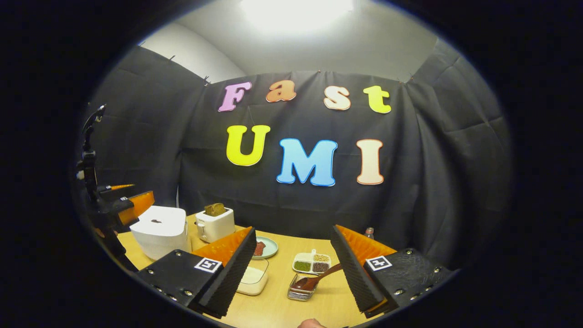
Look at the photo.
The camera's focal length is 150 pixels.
sensor-to-white toaster at (214, 225) distance: 21.1 inches
shallower of the spot at pixel (277, 264) and the spot at pixel (206, 179): the spot at pixel (277, 264)
farther object (the spot at pixel (191, 82) | the pale plate at (269, 248)): the spot at pixel (191, 82)
distance camera to the spot at pixel (242, 152): 36.4 inches
the spot at pixel (292, 242) range from camera: 26.4 inches
dist the white toaster at (214, 225) to the pale plate at (269, 248): 10.9 inches
camera-to-spot at pixel (200, 89) distance: 40.9 inches
camera depth of the spot at pixel (192, 104): 39.9 inches
